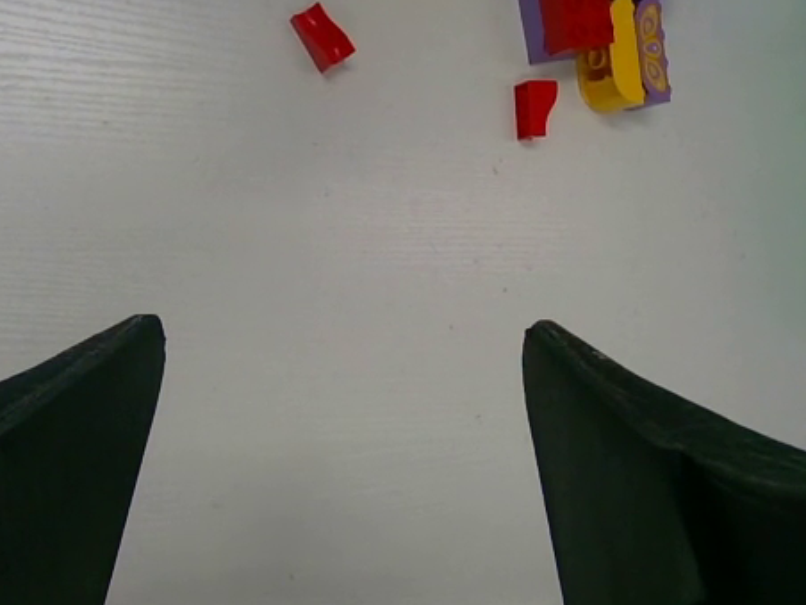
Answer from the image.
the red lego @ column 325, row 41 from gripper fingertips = 9 inches
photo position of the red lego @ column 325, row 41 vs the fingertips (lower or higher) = higher
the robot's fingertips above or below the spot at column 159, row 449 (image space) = above
